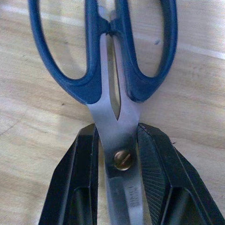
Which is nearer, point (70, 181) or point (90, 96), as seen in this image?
point (70, 181)

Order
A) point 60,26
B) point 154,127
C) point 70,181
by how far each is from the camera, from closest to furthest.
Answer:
1. point 70,181
2. point 154,127
3. point 60,26

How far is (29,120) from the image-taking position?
10.6 centimetres

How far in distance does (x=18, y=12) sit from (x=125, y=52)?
76mm

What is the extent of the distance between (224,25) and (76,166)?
127 millimetres

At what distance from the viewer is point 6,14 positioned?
0.114m

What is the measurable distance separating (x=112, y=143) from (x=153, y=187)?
0.030m

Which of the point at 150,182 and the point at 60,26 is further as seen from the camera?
the point at 60,26

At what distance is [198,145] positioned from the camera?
11.0 cm

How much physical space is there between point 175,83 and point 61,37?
7.5 centimetres

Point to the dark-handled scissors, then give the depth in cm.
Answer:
(110, 70), 10.4 cm

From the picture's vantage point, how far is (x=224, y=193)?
0.107 m

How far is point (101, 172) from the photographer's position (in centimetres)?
10.0

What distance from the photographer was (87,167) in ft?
0.218

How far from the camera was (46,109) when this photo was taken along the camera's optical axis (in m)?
0.108

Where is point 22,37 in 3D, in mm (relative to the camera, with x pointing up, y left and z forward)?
(48, 57, 113)

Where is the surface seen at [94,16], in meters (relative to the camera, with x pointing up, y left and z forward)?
(0.052, 0.010, 0.098)

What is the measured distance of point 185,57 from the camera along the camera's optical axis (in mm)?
117
